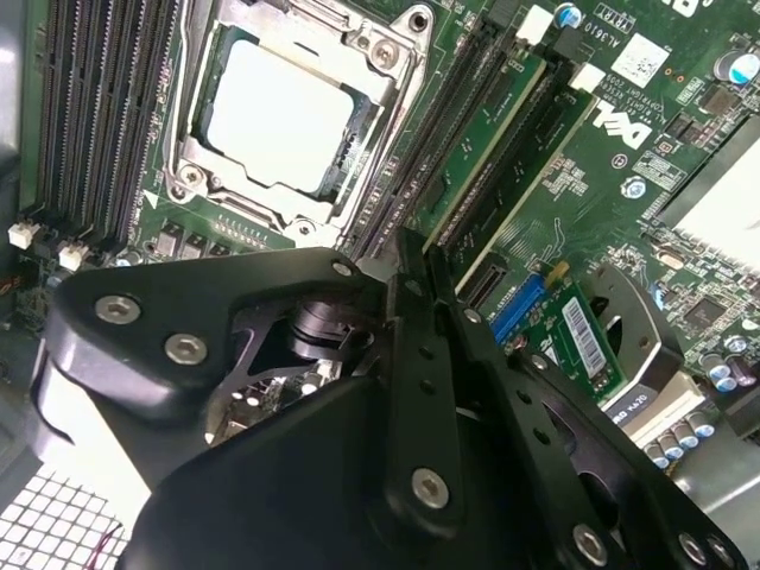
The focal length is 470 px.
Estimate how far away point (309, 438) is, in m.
0.073
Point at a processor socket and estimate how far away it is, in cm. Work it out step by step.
Pixel: (306, 88)
Edge pixels: (194, 85), (395, 134)
Size in pixels = √((395 - 194)² + (134 - 85)²) = 207 px
Real size ≈ 7.0 cm
Depth = focal length × real size / size in pixels = 470 × 7.0 / 207 = 15.9 cm
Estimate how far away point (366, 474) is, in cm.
7.0
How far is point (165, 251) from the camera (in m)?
0.192
